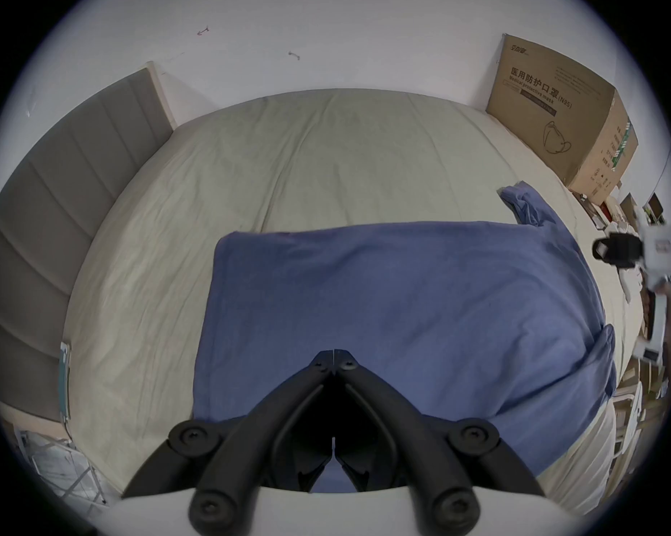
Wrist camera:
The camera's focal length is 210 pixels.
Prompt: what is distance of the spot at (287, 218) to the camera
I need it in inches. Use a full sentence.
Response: Relative to the camera, the spot at (287, 218) sits at a depth of 9.8 in.

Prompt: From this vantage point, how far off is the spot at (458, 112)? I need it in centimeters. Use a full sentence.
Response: The spot at (458, 112) is at a depth of 53.1 cm.

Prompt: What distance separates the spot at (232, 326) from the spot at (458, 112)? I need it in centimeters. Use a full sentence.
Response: The actual distance between the spot at (232, 326) and the spot at (458, 112) is close to 92.3 cm.

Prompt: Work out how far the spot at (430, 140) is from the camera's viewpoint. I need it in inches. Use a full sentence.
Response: Relative to the camera, the spot at (430, 140) sits at a depth of 14.4 in.

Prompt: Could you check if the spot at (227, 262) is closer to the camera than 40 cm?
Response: Yep

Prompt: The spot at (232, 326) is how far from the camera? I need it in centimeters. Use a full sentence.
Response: From where the picture was taken, the spot at (232, 326) is about 18.1 cm away.

